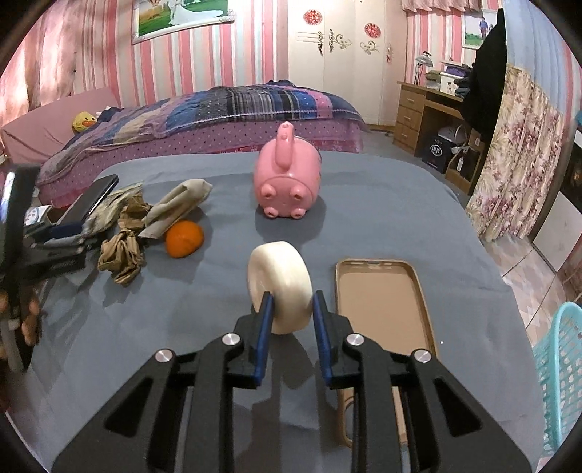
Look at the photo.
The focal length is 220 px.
In the comparison between the tan phone case at (382, 298) and the pink pig-shaped pot at (287, 189), the closer to the camera is the tan phone case.
Of the table at (363, 203) and the cream round roll at (282, 287), the camera is closer to the cream round roll.
